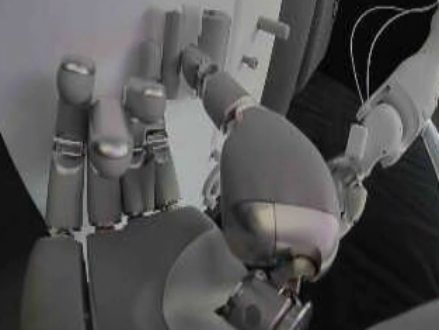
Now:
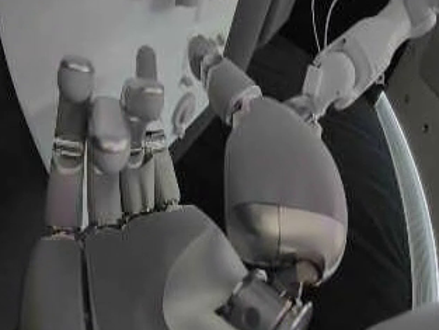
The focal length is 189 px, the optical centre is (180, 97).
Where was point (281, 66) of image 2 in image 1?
[321, 107]
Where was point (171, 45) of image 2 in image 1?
[197, 128]
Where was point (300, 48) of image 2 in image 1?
[343, 84]
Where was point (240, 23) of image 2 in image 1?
[274, 80]
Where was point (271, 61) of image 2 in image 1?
[310, 102]
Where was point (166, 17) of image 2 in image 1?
[188, 104]
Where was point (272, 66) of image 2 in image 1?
[312, 108]
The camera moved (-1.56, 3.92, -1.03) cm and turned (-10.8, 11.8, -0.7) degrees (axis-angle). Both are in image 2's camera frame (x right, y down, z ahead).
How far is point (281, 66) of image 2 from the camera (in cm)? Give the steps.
In image 1: (321, 107)
Lens distortion: too large to triangulate
Estimated depth ≈ 219.9 cm
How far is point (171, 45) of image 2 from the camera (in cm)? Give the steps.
In image 1: (197, 128)
Lens distortion: too large to triangulate
Estimated depth ≈ 23.6 cm
